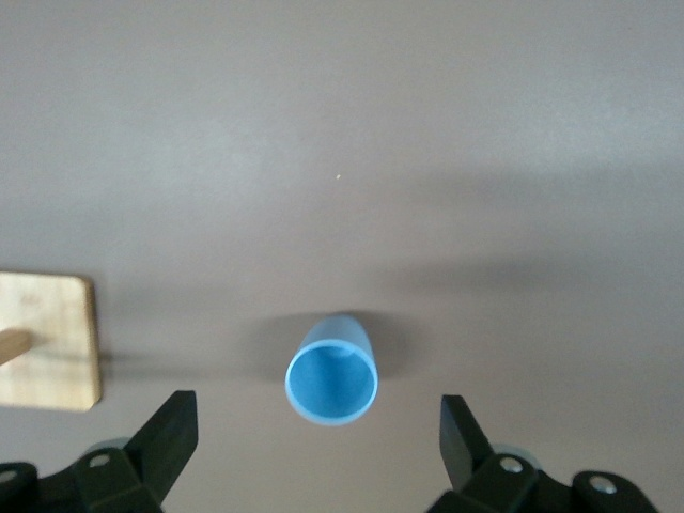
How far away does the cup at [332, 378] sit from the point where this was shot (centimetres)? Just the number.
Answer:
43.1
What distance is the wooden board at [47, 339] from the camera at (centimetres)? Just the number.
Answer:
46.4
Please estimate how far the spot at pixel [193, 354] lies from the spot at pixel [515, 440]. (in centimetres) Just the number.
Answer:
38.4
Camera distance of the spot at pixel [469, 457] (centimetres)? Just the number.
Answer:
11.4
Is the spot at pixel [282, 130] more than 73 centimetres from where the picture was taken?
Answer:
no
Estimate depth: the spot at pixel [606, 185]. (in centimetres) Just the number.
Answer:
41.3
